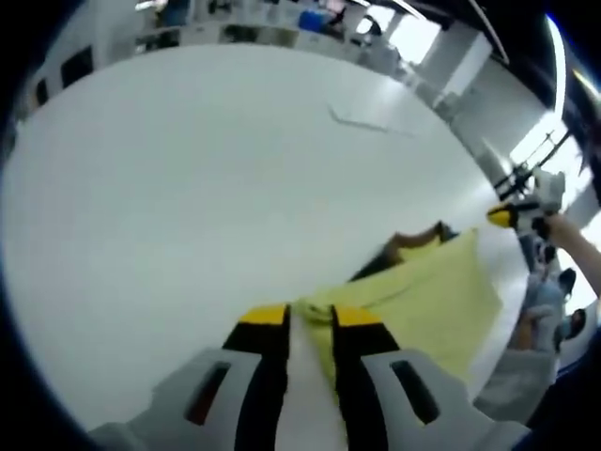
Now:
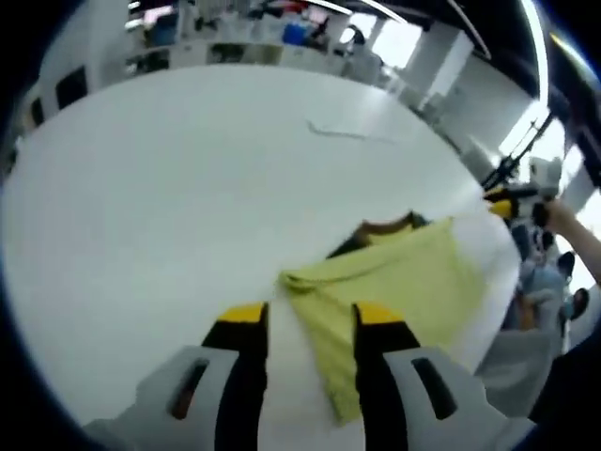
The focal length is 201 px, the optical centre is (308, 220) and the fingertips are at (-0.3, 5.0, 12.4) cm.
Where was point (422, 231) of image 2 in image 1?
[449, 245]
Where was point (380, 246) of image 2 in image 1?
[410, 261]
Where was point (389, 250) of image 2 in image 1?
[418, 265]
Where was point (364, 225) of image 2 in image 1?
[396, 237]
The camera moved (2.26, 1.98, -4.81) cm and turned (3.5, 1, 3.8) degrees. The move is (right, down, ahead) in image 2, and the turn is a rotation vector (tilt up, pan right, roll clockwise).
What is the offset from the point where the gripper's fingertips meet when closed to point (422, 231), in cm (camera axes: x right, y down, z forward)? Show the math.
In image 1: (449, 245)
Lens distortion: too large to triangulate
Depth by eye ≈ 30.2 cm
Right of the camera ≈ 19.4 cm
Down from the camera ≈ 1.8 cm
Offset = (right, down, depth) − fingertips = (19.4, 1.8, 30.2) − (-0.3, 5.0, 12.4) = (19.7, -3.2, 17.8) cm
Between the fingers? no
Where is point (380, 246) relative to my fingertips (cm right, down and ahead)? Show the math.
In image 1: (410, 261)
Lens distortion: too large to triangulate
Depth by eye ≈ 25.8 cm
Right of the camera ≈ 9.8 cm
Down from the camera ≈ 3.5 cm
Offset = (right, down, depth) − fingertips = (9.8, 3.5, 25.8) − (-0.3, 5.0, 12.4) = (10.1, -1.5, 13.4) cm
Between the fingers? no
